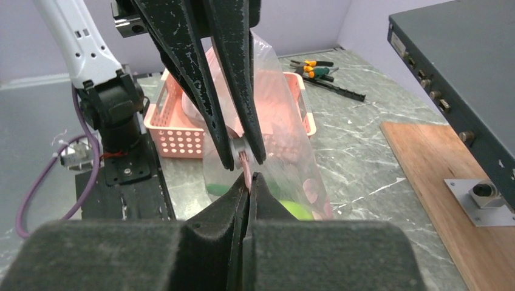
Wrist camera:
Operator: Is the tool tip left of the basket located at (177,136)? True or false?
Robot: False.
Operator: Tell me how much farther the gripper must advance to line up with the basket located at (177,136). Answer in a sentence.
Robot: For the fingertips to be even with the basket located at (177,136), the arm must advance 21.8 centimetres.
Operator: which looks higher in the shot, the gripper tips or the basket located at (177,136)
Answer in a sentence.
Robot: In the shot, the basket located at (177,136) appears higher than the gripper tips.
